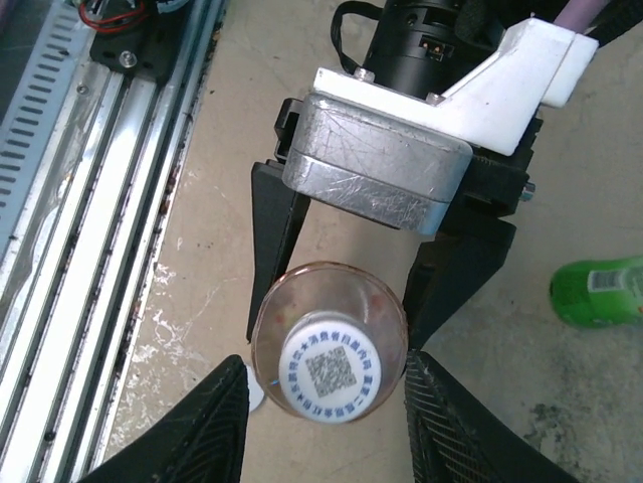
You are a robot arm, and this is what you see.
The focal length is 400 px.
Of the two, the white cap at pixel (329, 362) and the green bottle, the one nearest the camera is the white cap.
The white cap at pixel (329, 362) is approximately 0.030 metres in width.
